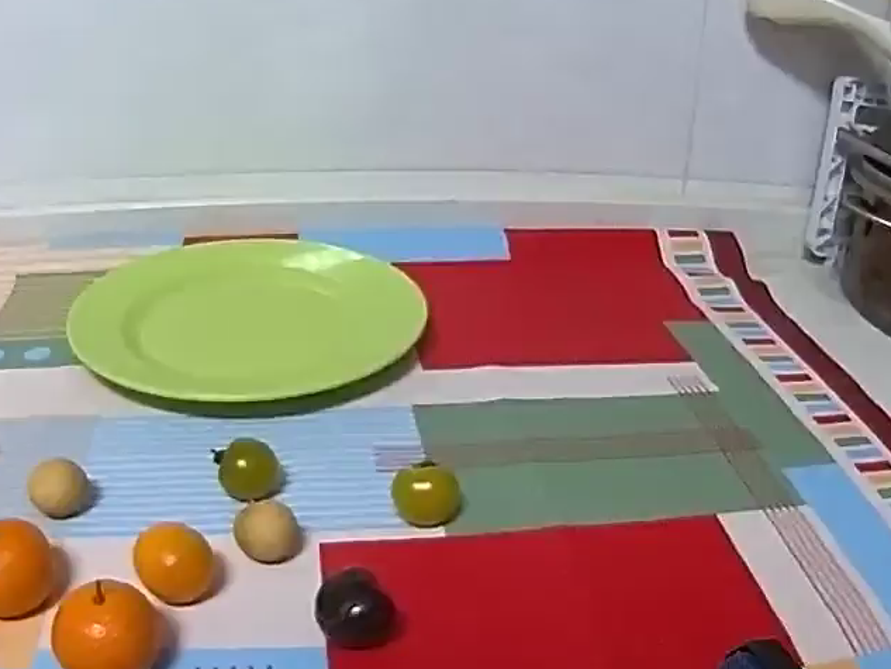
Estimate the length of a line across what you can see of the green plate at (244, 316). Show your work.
Real size ≈ 21.6 cm
Edges: (68, 321), (424, 321)
Size in pixels = 424 − 68 = 356 px
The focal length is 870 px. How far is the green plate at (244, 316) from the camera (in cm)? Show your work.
Distance from the camera = focal length × real size / size in pixels = 870 × 21.6 / 356 = 52.8 cm
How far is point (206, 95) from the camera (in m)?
0.603
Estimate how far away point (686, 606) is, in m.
0.334
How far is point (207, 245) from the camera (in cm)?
61.2
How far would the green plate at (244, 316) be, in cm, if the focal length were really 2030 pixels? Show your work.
Distance from the camera = focal length × real size / size in pixels = 2030 × 21.6 / 356 = 123.2 cm
